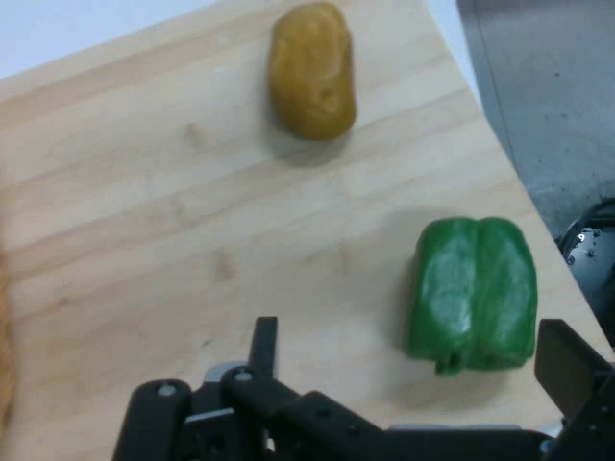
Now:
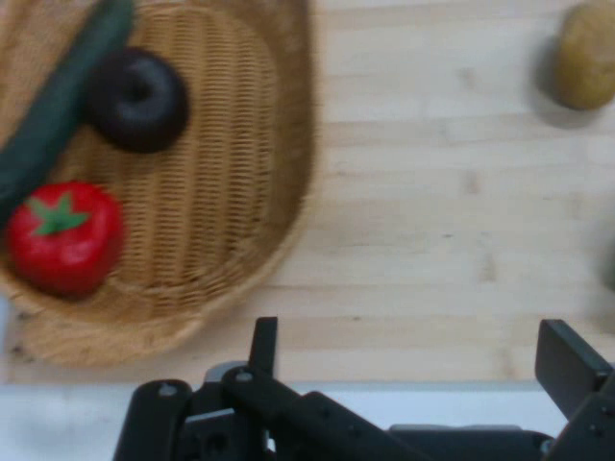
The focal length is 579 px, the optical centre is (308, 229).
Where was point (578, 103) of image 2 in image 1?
[312, 137]
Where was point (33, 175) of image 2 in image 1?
out of view
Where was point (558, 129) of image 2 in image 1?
[306, 169]
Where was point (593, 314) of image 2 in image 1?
[391, 387]
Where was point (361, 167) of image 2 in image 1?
[87, 286]
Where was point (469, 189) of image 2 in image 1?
[221, 275]
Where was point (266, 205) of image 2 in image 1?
out of view
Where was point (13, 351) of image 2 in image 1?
out of view
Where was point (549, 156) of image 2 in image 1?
[302, 205]
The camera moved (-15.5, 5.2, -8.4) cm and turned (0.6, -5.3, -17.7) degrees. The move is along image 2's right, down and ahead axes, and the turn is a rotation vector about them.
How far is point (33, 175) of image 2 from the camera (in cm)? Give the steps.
Same point in image 1: out of view, so can't triangulate
Estimated depth ≈ 42.0 cm
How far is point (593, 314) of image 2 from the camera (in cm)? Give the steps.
Same point in image 1: (391, 387)
Lens distortion: small
With the camera's turn undone = (391, 387) rotated by (-0.6, 5.3, 17.7) degrees = (392, 422)
Shift in x = 392 − 593 = -201 px
Pixels from centre = 392 − 308 = 84 px
Depth = (focal length × move right − pixels from centre × move ahead) ÷ shift = (579 × (-15.5) − 84 × (-8.4)) ÷ (-201) = (-8974.5 − (-705.6)) ÷ (-201) = -8268.9 ÷ (-201) = 41.1 cm
